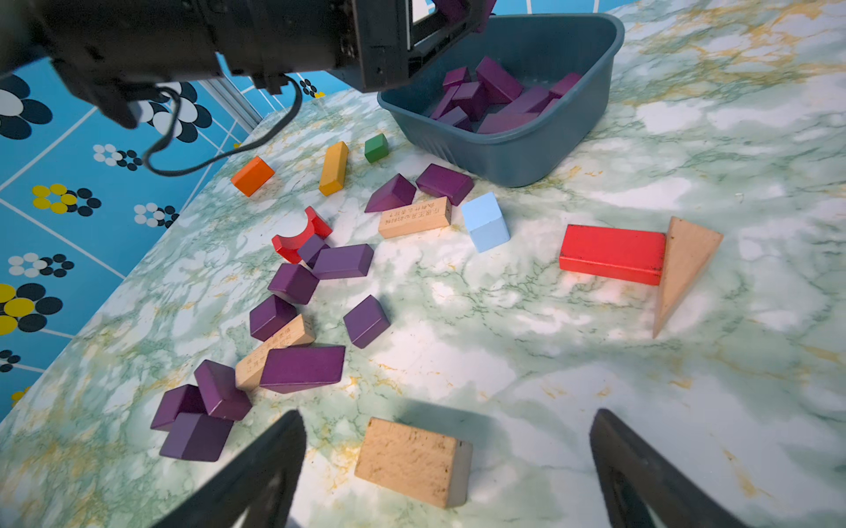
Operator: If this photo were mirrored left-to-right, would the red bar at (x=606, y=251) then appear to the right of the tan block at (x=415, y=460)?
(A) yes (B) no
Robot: (B)
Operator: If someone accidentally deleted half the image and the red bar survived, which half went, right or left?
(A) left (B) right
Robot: (A)
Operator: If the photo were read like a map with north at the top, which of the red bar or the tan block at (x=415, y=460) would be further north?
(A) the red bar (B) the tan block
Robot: (A)
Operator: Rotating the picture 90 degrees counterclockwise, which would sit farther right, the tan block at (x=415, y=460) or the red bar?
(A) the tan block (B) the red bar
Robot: (A)
